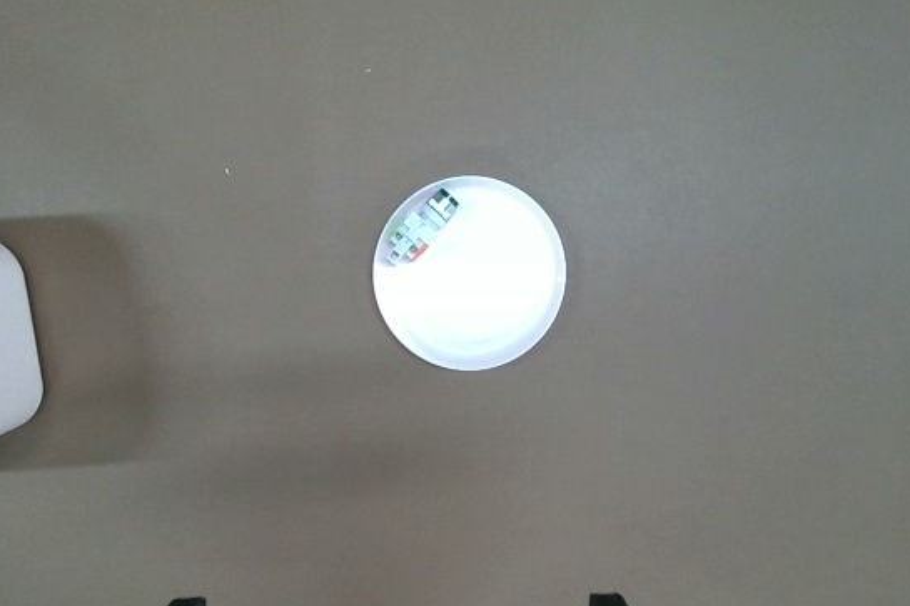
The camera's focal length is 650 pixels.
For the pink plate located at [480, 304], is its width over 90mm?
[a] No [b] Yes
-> b
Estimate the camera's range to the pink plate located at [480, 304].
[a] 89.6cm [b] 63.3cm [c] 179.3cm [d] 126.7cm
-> b
